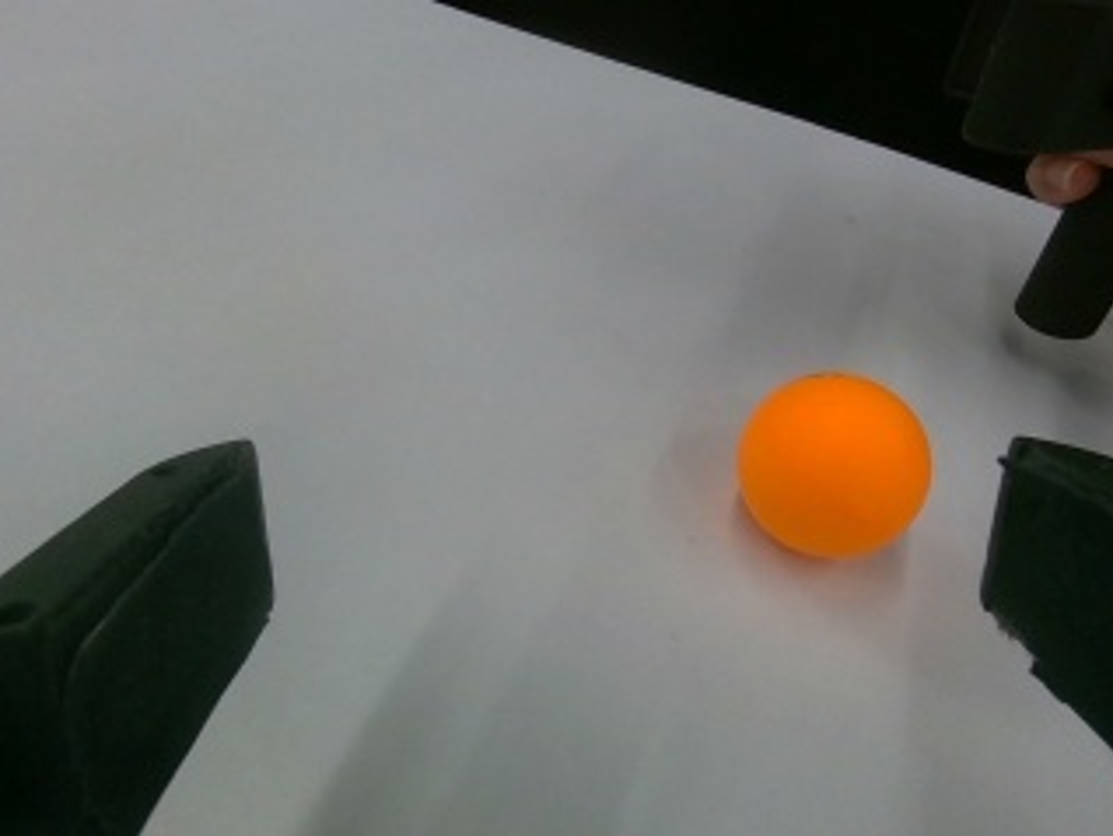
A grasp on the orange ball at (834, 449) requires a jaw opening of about 3.7 cm.
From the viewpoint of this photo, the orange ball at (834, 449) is 15.2 cm away.
